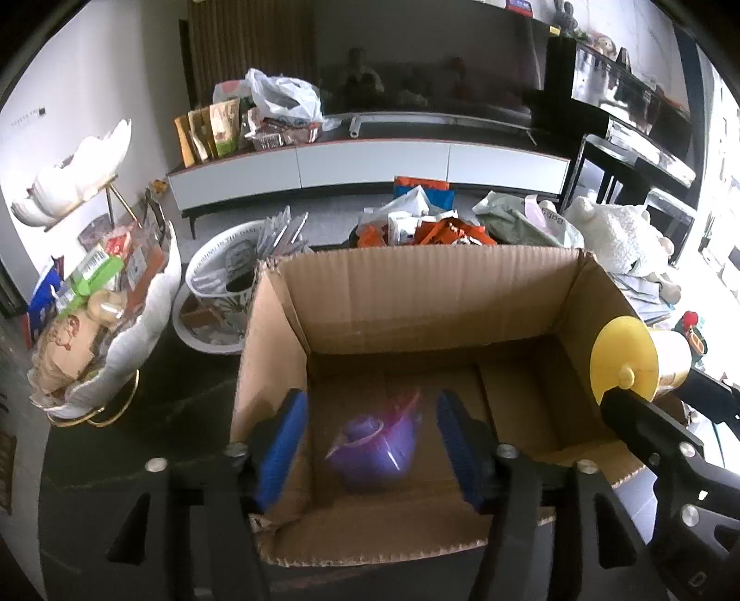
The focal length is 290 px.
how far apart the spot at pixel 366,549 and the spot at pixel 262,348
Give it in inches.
Around 3.9 in, point to point.

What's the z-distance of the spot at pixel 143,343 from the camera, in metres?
Around 0.194 m.

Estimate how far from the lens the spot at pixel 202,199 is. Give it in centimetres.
Roughly 109.4 cm.

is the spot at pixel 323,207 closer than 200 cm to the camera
Yes.

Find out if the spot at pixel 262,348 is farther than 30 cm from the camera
No.

